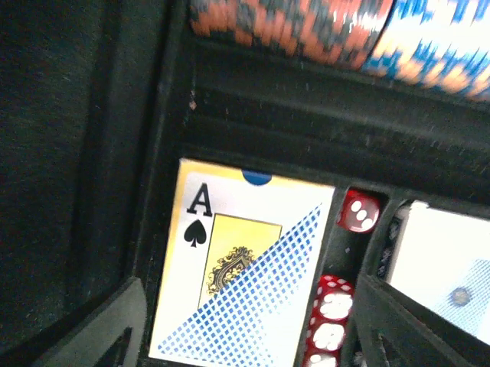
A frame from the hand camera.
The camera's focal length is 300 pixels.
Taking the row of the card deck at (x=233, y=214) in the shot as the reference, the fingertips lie below it.
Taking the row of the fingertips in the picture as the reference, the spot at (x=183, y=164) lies above it.
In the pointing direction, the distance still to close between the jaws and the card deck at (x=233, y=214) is 4 cm.
